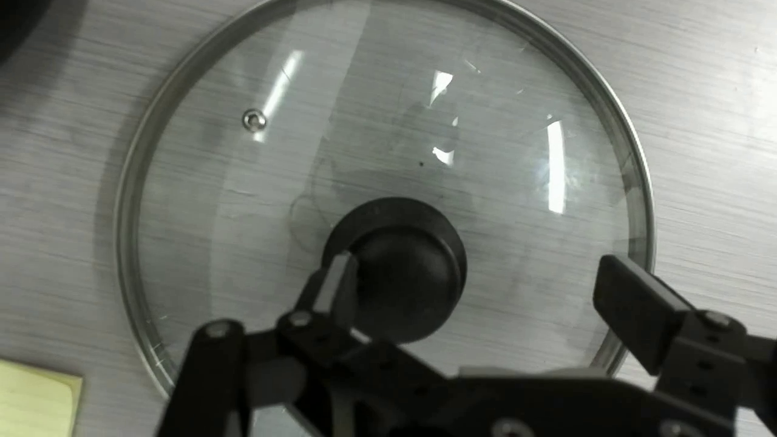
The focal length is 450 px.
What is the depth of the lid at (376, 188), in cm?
21.9
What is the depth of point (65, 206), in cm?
21.6
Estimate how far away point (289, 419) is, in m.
0.236
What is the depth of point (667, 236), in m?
0.227
